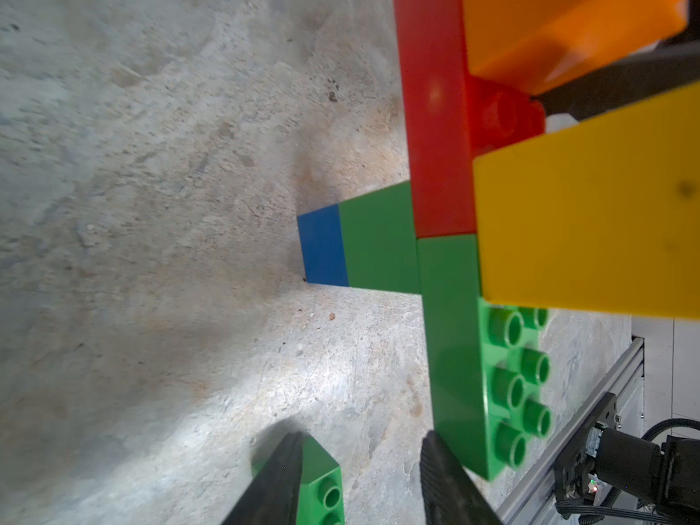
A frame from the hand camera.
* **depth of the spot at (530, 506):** 284 millimeters.
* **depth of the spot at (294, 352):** 142 millimeters.
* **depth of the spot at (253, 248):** 132 millimeters.
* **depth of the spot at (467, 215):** 67 millimeters.
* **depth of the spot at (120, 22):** 108 millimeters.
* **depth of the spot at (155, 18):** 113 millimeters.
